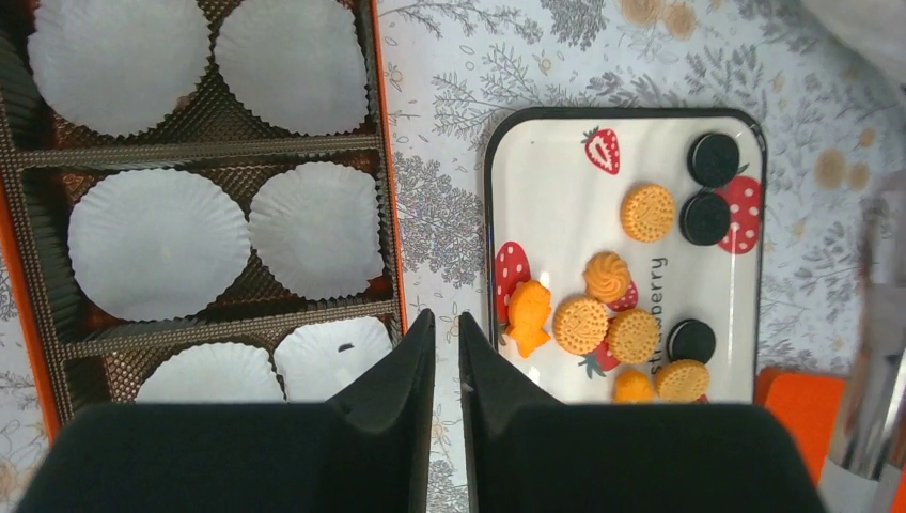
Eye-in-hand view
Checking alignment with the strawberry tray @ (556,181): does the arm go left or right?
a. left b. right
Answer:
b
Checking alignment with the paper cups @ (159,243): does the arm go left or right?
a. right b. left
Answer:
b
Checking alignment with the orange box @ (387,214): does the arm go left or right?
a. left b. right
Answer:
a
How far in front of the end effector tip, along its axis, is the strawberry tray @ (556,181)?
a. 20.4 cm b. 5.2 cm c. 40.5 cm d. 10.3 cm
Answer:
a
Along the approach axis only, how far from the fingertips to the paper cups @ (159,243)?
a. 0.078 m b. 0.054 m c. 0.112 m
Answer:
c
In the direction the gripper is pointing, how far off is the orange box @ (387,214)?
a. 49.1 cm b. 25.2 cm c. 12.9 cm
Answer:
c
